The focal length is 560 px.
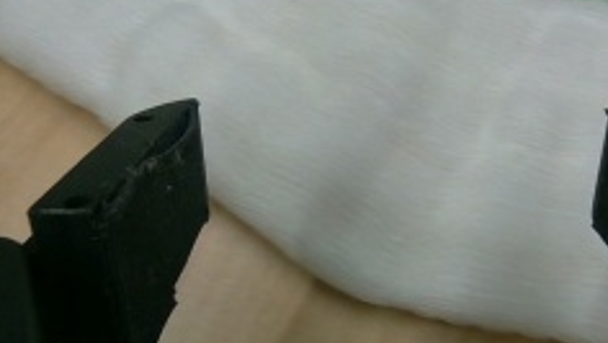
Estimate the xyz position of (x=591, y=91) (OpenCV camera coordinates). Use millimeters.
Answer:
(81, -22, 148)

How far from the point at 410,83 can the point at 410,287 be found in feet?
0.190

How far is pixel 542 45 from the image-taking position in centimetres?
15.7

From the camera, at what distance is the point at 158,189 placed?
80mm

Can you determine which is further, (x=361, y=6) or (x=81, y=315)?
(x=361, y=6)

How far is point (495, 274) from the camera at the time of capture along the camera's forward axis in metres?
0.130

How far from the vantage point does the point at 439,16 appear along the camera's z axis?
16.4cm

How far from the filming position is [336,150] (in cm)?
14.9

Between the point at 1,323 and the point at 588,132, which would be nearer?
the point at 1,323

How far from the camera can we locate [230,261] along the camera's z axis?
0.139 metres

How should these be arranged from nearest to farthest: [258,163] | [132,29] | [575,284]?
1. [575,284]
2. [258,163]
3. [132,29]

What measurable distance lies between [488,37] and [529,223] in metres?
0.058

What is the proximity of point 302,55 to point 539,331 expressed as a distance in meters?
0.097

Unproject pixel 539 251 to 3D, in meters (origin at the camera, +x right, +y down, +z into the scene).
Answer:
(0.057, 0.019, 0.132)

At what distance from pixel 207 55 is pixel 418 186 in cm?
7.2

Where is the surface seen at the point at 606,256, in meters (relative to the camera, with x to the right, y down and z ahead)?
(0.073, 0.021, 0.129)

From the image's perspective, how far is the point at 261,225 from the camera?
14.2 cm

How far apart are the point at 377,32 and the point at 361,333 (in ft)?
0.283

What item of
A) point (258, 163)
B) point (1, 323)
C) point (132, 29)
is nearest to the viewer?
point (1, 323)

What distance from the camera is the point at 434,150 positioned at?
5.76 inches

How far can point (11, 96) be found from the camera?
0.166 metres

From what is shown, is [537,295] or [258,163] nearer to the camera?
[537,295]

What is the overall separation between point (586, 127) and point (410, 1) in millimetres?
64
